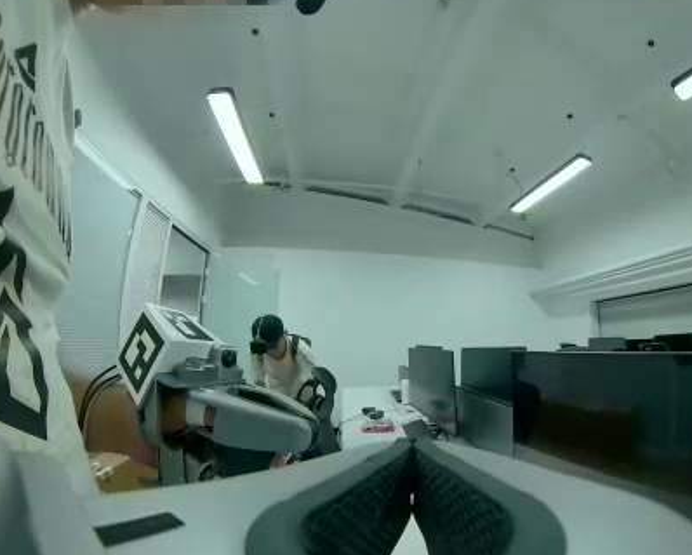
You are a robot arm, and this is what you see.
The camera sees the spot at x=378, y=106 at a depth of 8 ft.
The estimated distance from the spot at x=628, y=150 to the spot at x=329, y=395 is 13 ft.
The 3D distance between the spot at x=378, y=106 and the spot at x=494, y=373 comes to 9 ft.
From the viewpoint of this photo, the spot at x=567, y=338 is 10 ft away.
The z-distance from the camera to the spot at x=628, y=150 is 6 ft.
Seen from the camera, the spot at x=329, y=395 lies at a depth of 3 ft.
